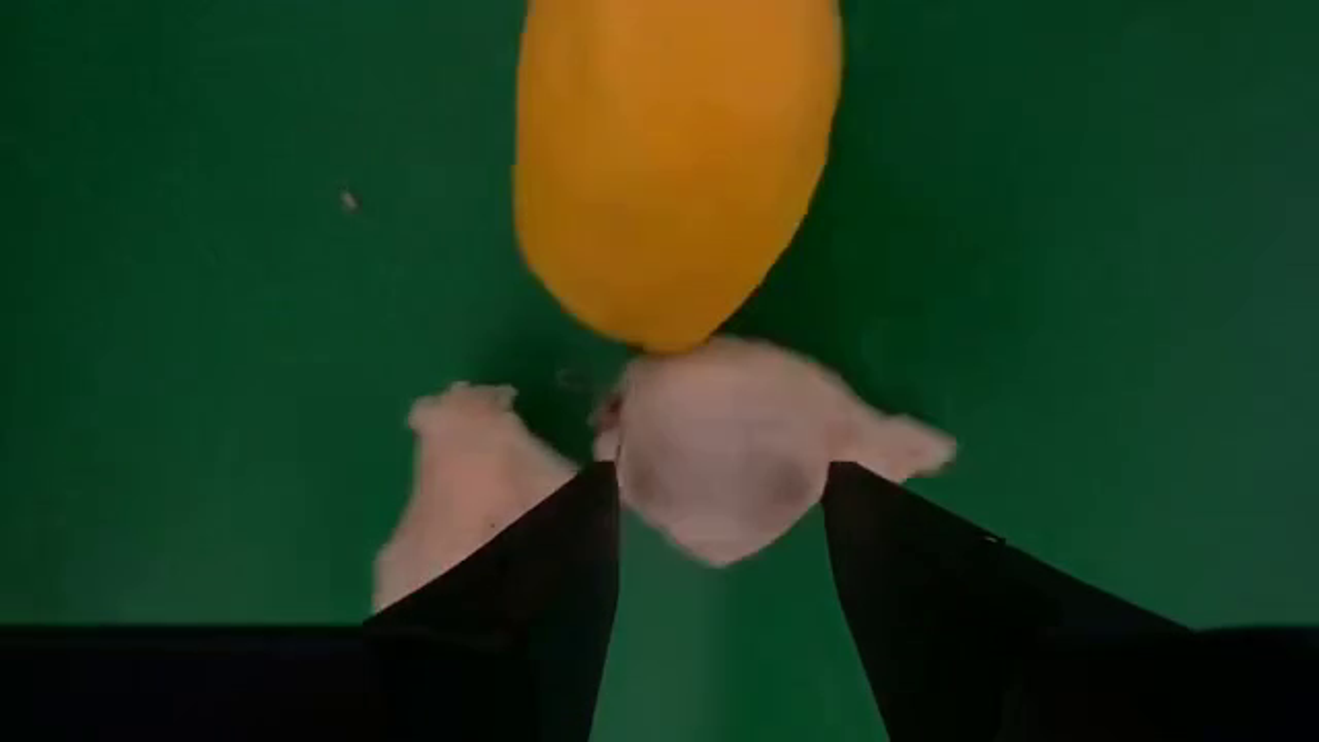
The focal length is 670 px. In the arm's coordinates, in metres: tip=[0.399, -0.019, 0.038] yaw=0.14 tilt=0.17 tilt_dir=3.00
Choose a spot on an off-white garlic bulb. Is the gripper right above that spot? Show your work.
Off-white garlic bulb: pixel (709, 458)
Going straight down, the gripper lands at: (731, 465)
Error right in the picture ≈ -0.004 m
Error up in the picture ≈ 0.002 m
Picture right, in the arm's axes = (cos(yaw), sin(yaw)) = (cos(0.14), sin(0.14)) = (0.990, 0.140)
Picture up, in the arm's axes = (-sin(yaw), cos(yaw)) = (-0.140, 0.990)
Move = error right · picture right + error up · picture up = -0.004 · (0.990, 0.140) + 0.002 · (-0.140, 0.990) = (-0.004, 0.001) m
New position = tip + move = (0.399, -0.019) + (-0.004, 0.001) = (0.395, -0.018) m
Length of the move = √((-0.004)² + 0.001²) = 0.004 m
Lined up (within 0.02 m)? 0.004 < 0.02, so yes
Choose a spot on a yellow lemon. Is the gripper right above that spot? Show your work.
Yellow lemon: pixel (670, 167)
Going straight down, the gripper lands at: (731, 465)
Error right in the picture ≈ -0.007 m
Error up in the picture ≈ 0.050 m
Picture right, in the arm's axes = (cos(yaw), sin(yaw)) = (cos(0.14), sin(0.14)) = (0.990, 0.140)
Picture up, in the arm's axes = (-sin(yaw), cos(yaw)) = (-0.140, 0.990)
Move = error right · picture right + error up · picture up = -0.007 · (0.990, 0.140) + 0.050 · (-0.140, 0.990) = (-0.014, 0.049) m
New position = tip + move = (0.399, -0.019) + (-0.014, 0.049) = (0.385, 0.030) m
Length of the move = √((-0.014)² + 0.049²) = 0.051 m
Lined up (within 0.02 m)? 0.051 ≥ 0.02, so no
